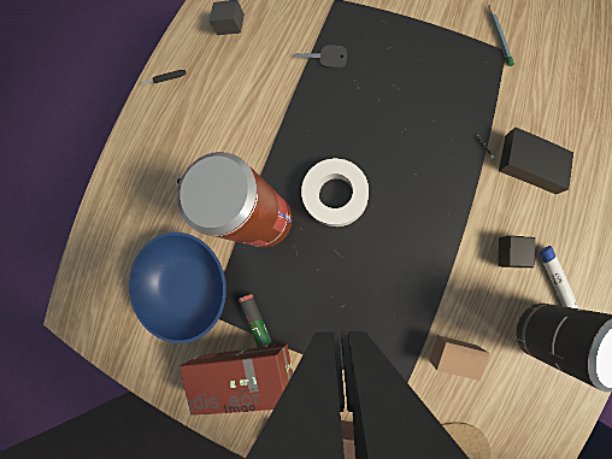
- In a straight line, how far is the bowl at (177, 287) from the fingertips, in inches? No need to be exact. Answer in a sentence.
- The bowl at (177, 287) is located 11 inches from the end effector's fingertips.
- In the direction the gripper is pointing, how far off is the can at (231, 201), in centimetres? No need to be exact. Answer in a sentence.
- The fingertips would come level with the can at (231, 201) after a forward move of 11 centimetres.
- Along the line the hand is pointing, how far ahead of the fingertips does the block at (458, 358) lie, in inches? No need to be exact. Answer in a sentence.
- The gripper's remaining advance to be level with the block at (458, 358) is 4 inches.
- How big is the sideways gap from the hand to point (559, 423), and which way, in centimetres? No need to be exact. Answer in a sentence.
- Measured sideways from the fingers, the position of point (559, 423) is 26 centimetres right.
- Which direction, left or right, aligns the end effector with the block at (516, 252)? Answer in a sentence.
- Relative to the gripper, the block at (516, 252) is on the right.
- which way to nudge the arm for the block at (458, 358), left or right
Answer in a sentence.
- The side of the gripper that the block at (458, 358) is on is the right.
